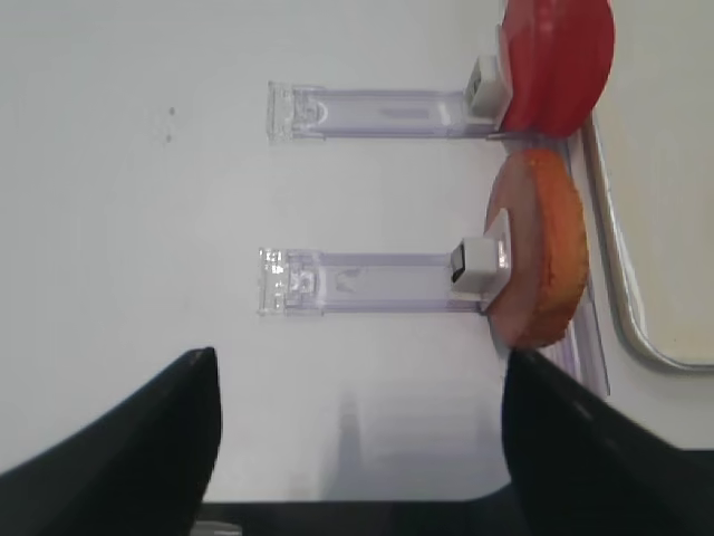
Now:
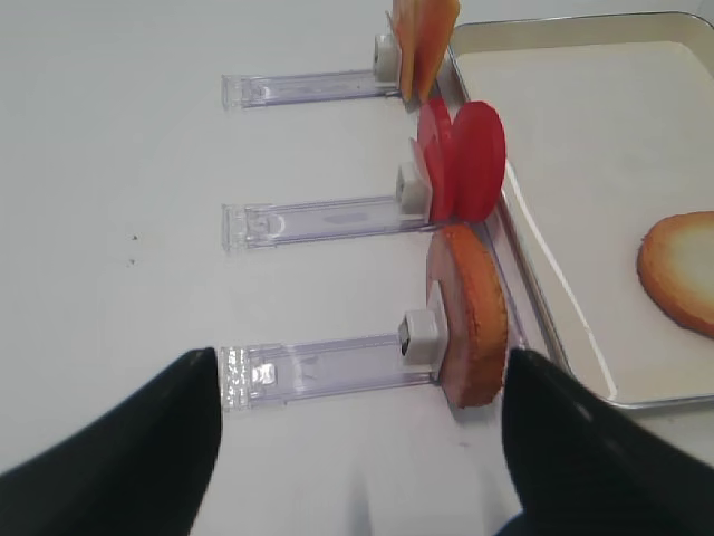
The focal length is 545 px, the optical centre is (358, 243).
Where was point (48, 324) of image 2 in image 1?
[79, 199]
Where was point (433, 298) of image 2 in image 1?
[497, 227]
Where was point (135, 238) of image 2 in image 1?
[172, 112]
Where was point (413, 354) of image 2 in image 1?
[464, 283]
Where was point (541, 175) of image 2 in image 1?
[639, 84]
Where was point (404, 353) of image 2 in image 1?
[454, 280]
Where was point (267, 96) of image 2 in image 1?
out of view
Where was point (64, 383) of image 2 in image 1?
[96, 265]
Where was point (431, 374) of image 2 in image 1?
[478, 303]
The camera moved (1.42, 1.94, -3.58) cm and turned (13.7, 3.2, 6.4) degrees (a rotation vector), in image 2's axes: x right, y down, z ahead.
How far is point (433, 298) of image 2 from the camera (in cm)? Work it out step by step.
In image 1: (497, 227)
Lens distortion: small
Without the rotation = (497, 227) rotated by (-13.7, -3.2, -6.4) degrees = (472, 344)
Disparity in y = 344 - 298 = 46 px
Pixels from centre = 344 - 243 = 101 px
Depth = (focal length * move down - pixels from centre * move ahead) / disparity = (545 * 1.94 - 101 * (-3.58)) / 46 = (1057.3 - (-361.58)) / 46 = 1418.88 / 46 = 30.8 cm
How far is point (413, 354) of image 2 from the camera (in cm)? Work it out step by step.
In image 1: (464, 283)
Lens distortion: small
Without the rotation = (464, 283) rotated by (-13.7, -3.2, -6.4) degrees = (448, 407)
Disparity in y = 407 - 354 = 53 px
Pixels from centre = 407 - 243 = 164 px
Depth = (focal length * move down - pixels from centre * move ahead) / disparity = (545 * 1.94 - 164 * (-3.58)) / 53 = (1057.3 - (-587.12)) / 53 = 1644.42 / 53 = 31.0 cm
